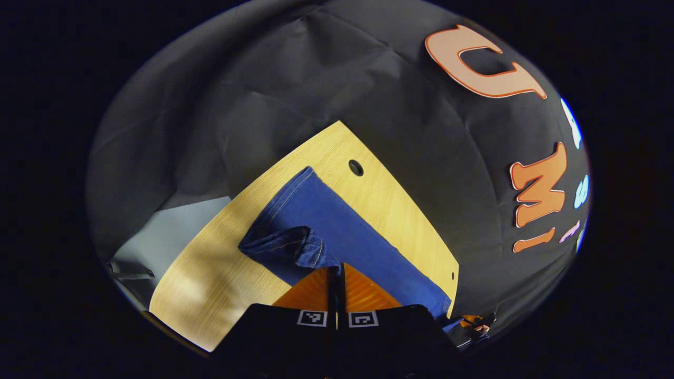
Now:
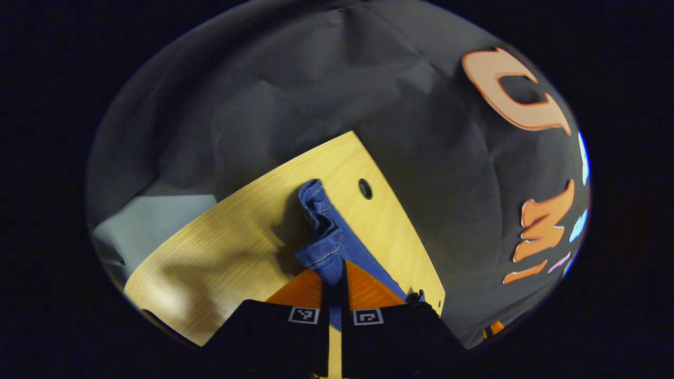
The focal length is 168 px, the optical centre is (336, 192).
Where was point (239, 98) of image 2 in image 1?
[234, 106]
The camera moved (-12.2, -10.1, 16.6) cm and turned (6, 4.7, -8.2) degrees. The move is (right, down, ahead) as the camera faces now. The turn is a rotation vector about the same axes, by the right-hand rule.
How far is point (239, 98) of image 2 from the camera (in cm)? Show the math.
In image 1: (234, 106)
Lens distortion: too large to triangulate
Depth ≈ 29.8 cm
